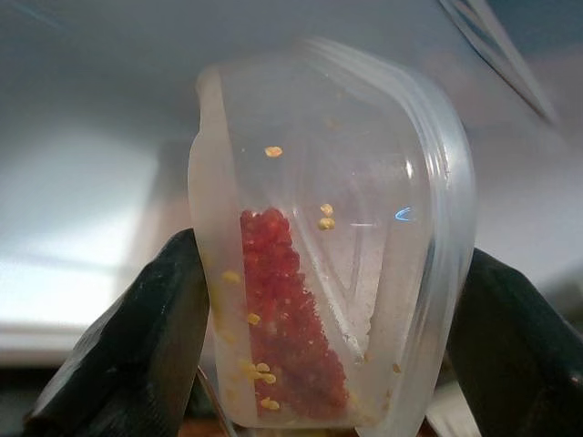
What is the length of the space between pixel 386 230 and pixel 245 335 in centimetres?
4.4

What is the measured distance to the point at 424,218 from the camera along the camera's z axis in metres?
0.079

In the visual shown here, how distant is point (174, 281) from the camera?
0.239ft

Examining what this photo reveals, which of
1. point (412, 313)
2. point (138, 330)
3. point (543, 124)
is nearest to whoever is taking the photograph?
point (138, 330)

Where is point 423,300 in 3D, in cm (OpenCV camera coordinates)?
(2.8, 1.8, 8.1)

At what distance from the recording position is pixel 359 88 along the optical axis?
0.330 ft

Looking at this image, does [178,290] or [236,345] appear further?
[236,345]

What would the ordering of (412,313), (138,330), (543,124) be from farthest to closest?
1. (543,124)
2. (412,313)
3. (138,330)

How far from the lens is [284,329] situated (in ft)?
0.304

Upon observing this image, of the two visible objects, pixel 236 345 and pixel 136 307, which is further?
pixel 236 345

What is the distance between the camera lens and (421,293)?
0.081 metres

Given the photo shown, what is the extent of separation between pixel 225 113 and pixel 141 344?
61mm

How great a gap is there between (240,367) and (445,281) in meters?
0.055

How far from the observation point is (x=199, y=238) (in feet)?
0.284

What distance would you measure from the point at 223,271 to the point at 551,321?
0.218ft

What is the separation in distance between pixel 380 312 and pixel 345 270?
0.042 feet

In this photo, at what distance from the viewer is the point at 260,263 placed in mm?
88

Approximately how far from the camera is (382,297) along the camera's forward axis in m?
0.086

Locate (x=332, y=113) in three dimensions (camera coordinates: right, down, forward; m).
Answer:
(0.010, -0.027, 0.096)

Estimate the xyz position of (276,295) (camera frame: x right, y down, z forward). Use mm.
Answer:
(-5, 19, 90)

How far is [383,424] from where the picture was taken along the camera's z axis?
0.092 meters

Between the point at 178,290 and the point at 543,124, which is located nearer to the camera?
the point at 178,290
